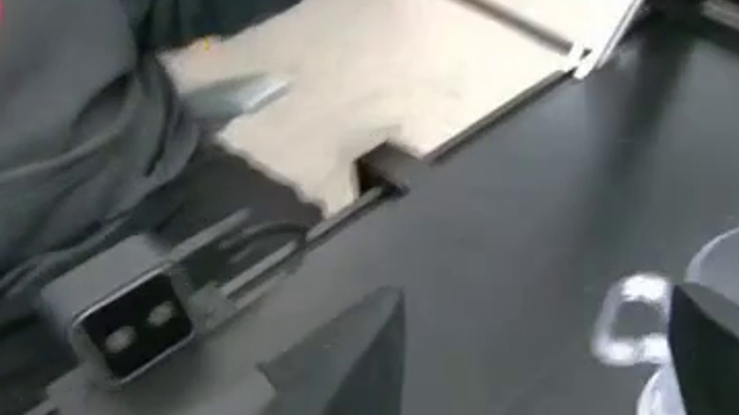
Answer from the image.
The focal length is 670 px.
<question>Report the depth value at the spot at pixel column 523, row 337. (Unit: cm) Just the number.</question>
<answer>29.2</answer>
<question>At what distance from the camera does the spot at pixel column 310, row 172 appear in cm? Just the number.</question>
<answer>162.4</answer>
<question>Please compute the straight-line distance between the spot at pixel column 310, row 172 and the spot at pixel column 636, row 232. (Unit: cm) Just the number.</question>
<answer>132.6</answer>
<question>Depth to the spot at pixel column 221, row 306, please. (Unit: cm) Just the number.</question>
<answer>31.6</answer>
